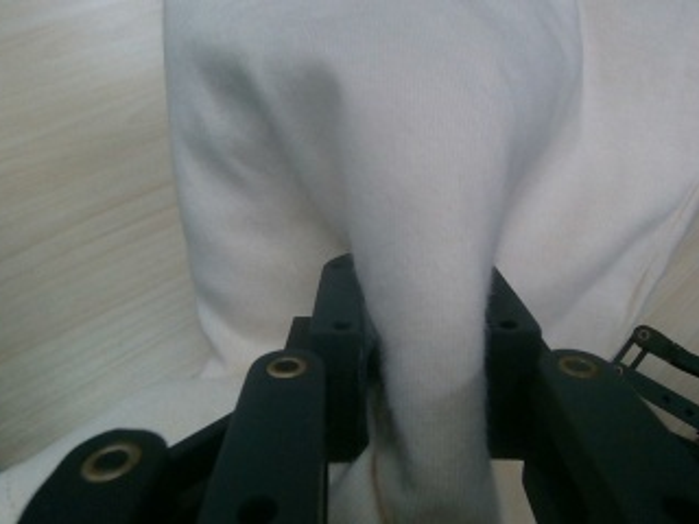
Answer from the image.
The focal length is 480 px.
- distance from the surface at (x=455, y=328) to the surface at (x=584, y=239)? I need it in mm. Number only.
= 67
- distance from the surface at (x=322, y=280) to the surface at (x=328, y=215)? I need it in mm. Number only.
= 18
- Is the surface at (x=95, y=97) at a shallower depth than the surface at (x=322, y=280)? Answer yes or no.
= No.
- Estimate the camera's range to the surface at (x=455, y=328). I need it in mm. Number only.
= 77
